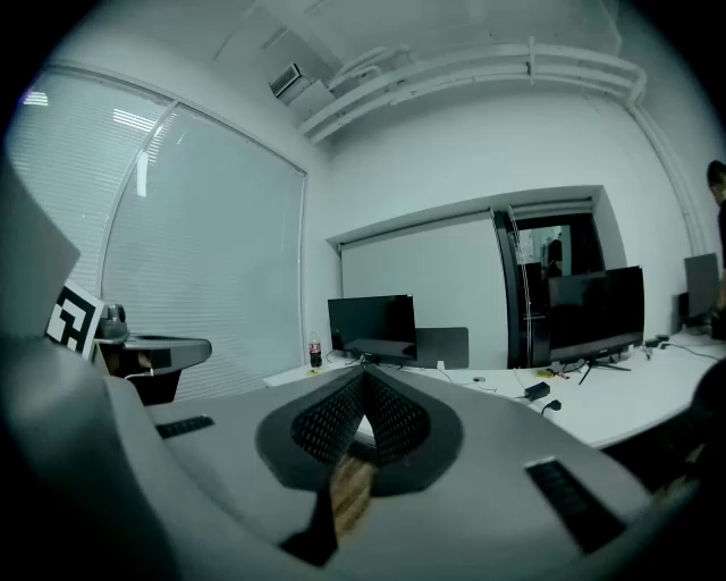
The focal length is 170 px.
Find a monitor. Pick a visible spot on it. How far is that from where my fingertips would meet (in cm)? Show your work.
Where the fingertips would meet: pixel (353, 366), depth: about 10.7 cm
Monitor: pixel (371, 326), depth: about 103.5 cm
Ahead = object depth - fingertip depth = 103.5 - 10.7 = 92.8 cm
Right of the fingertips: about 4.9 cm
Down from the fingertips: about 19.6 cm
Straight-line distance = sqrt(ahead^2 + right^2 + down^2) = sqrt(92.8^2 + 4.9^2 + 19.6^2) = 95.0 cm
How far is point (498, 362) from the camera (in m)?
0.883
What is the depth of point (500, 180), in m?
0.822
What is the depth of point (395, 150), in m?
1.259
